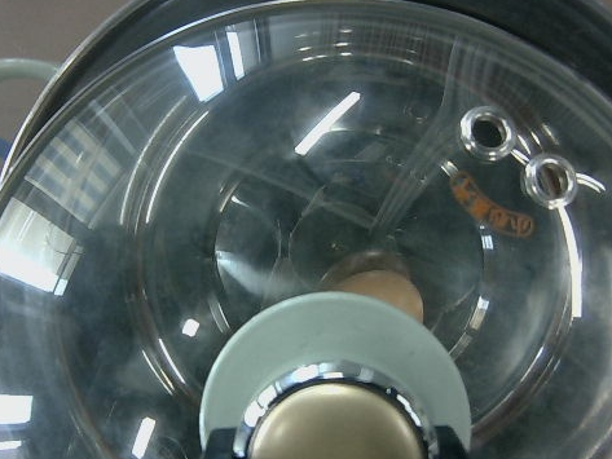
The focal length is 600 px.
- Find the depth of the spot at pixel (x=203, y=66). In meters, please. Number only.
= 0.193
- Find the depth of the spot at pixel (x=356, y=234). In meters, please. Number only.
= 0.263
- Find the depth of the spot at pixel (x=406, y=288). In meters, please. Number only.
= 0.260
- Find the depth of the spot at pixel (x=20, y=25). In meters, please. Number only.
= 0.314
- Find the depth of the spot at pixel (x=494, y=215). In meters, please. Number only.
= 0.242
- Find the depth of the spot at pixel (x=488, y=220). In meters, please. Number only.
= 0.245
